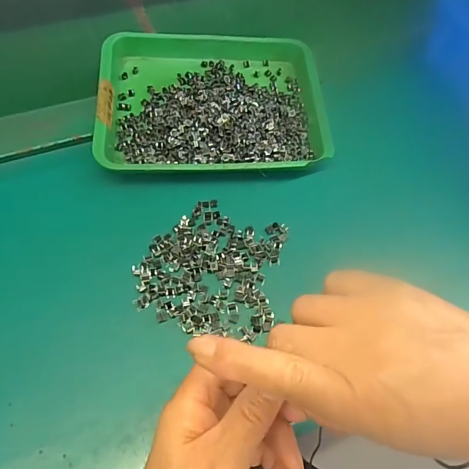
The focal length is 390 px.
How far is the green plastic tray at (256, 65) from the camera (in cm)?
38.8
